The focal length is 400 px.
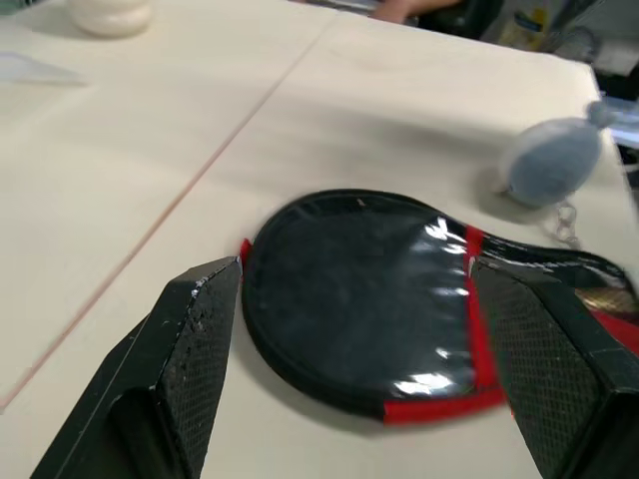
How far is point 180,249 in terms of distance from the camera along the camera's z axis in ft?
0.938

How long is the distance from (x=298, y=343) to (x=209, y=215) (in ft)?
0.434

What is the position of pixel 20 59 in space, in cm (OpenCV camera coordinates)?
(-32.9, -20.1, 43.2)

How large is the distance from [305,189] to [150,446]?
0.952 ft

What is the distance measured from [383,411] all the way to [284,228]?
0.144m

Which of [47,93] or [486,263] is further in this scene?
[47,93]

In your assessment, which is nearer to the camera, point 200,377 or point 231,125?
point 200,377

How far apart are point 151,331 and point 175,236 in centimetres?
24.2

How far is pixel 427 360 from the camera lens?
9.41 inches

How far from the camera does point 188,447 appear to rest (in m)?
0.066

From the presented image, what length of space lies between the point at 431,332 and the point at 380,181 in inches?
6.10

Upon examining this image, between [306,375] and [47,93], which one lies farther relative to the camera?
[47,93]

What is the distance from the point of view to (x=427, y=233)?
12.16 inches

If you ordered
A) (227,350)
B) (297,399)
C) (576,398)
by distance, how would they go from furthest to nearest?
(297,399)
(227,350)
(576,398)

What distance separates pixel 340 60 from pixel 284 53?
0.248 ft

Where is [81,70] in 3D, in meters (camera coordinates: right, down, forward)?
(-0.267, -0.193, 0.440)

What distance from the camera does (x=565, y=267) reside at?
29.2 centimetres

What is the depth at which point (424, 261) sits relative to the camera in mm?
292

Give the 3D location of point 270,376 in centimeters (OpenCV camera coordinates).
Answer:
(-2.9, 7.9, 23.1)

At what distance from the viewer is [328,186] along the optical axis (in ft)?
1.137

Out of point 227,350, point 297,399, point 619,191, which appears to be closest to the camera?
point 227,350

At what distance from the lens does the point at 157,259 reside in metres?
0.278

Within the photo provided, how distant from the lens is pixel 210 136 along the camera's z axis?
0.378 meters
